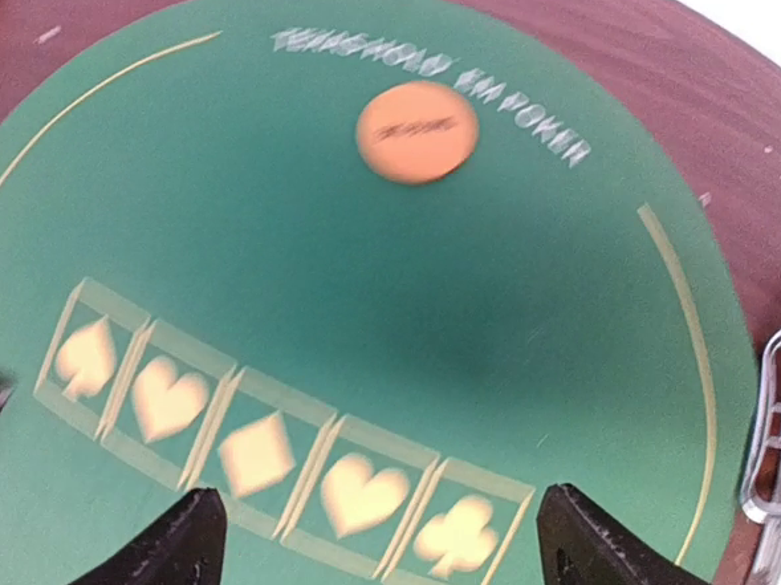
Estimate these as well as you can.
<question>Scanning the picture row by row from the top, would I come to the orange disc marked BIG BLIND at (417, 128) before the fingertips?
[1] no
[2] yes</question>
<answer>2</answer>
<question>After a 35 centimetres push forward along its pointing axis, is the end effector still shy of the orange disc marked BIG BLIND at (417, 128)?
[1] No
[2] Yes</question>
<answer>1</answer>
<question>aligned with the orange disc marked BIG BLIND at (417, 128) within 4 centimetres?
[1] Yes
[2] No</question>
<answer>2</answer>
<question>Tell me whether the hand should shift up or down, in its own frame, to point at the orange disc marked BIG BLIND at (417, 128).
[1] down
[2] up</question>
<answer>2</answer>
